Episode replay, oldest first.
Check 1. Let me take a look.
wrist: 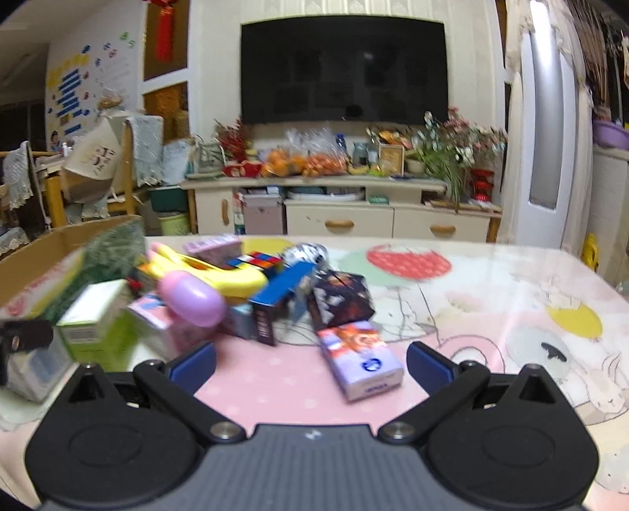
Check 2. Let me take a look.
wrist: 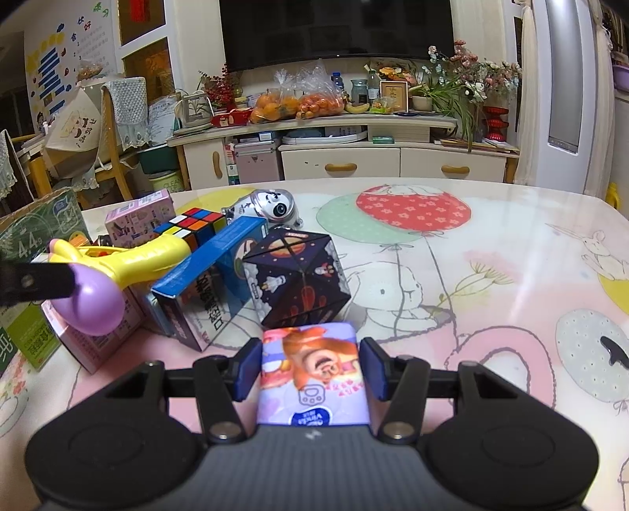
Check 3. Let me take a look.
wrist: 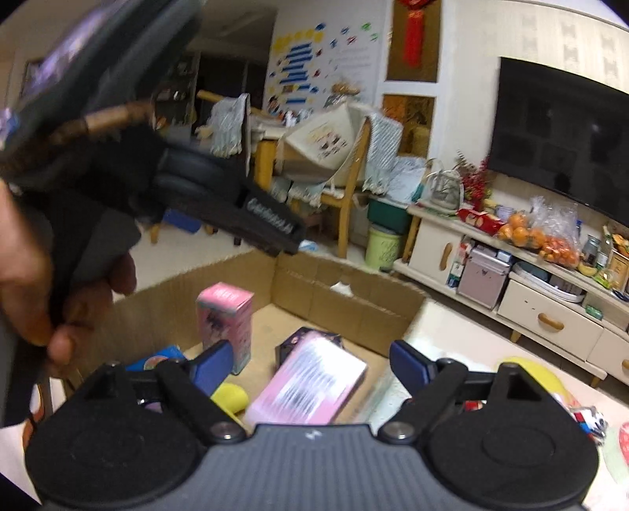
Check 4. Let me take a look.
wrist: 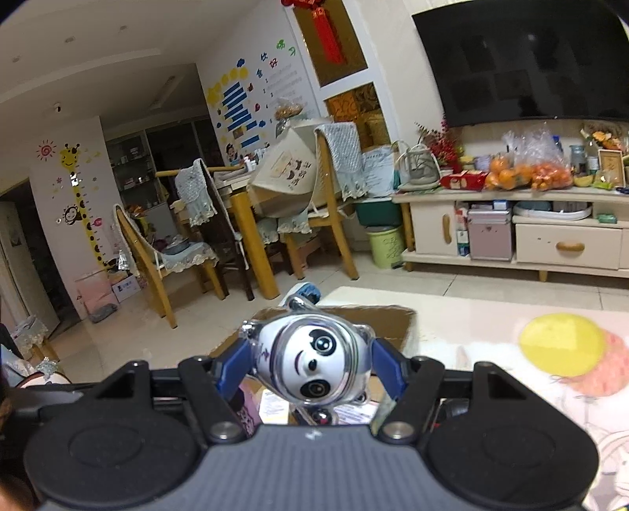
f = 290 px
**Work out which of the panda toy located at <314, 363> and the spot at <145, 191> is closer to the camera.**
panda toy located at <314, 363>

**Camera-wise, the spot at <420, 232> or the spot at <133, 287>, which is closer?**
spot at <420, 232>

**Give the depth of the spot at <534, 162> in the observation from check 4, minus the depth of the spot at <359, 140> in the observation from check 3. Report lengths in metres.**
-0.45

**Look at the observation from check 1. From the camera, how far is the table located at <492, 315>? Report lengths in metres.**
0.30

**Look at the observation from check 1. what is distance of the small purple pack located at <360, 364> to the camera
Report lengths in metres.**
0.22

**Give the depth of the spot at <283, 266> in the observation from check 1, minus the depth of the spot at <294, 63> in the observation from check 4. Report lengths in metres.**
-1.30

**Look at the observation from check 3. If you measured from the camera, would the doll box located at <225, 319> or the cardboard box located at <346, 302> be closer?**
doll box

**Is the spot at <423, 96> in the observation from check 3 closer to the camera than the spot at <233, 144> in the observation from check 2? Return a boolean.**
false

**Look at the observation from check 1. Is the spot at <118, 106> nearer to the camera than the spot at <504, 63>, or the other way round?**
spot at <504, 63>

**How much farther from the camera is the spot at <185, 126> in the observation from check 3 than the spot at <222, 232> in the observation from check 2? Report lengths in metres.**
3.00

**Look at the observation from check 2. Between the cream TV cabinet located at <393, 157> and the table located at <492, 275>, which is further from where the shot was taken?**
cream TV cabinet

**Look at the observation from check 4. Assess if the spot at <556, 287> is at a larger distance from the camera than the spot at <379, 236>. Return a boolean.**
false

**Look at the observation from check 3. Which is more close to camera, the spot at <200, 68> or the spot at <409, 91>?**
spot at <409, 91>

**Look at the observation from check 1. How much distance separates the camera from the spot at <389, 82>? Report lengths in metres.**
1.28

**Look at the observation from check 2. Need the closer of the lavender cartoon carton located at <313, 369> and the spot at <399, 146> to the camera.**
lavender cartoon carton located at <313, 369>

